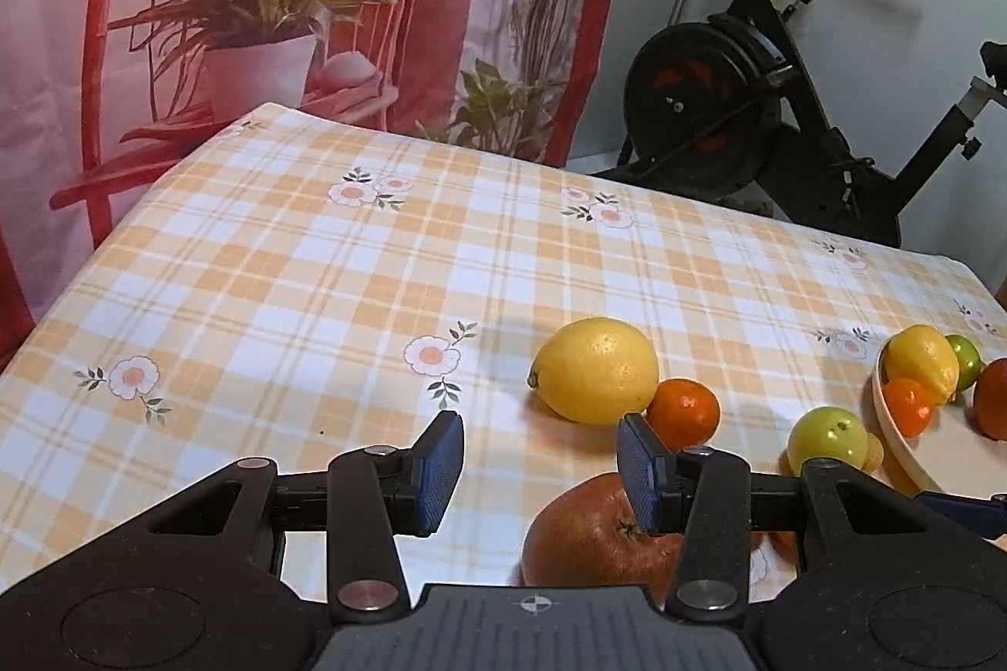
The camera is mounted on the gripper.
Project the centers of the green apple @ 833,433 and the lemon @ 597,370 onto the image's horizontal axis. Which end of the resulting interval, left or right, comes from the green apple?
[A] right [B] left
A
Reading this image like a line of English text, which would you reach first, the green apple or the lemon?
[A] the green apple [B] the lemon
B
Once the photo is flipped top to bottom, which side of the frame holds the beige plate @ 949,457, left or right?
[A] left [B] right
B
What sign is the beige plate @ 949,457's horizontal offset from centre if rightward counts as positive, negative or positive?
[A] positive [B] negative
A
